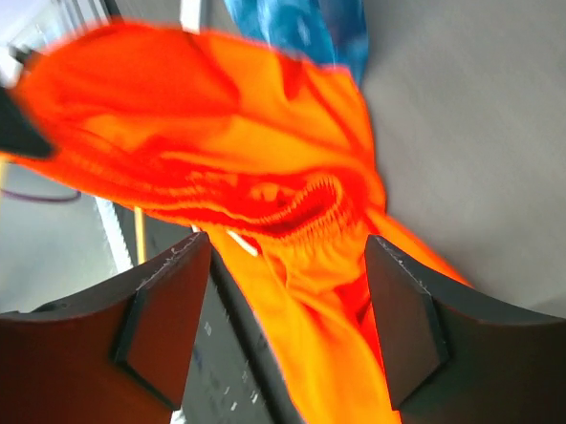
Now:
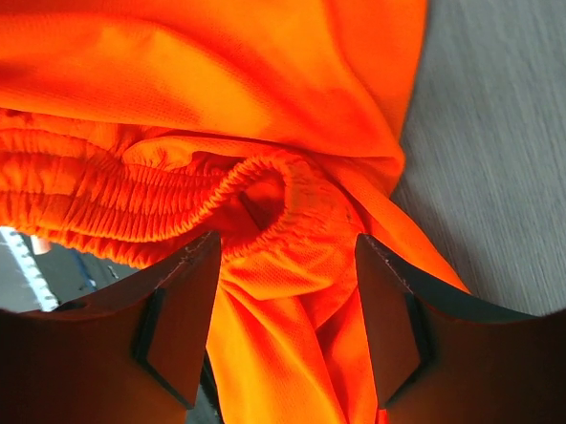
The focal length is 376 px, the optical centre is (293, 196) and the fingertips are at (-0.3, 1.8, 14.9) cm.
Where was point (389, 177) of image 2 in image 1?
[379, 204]
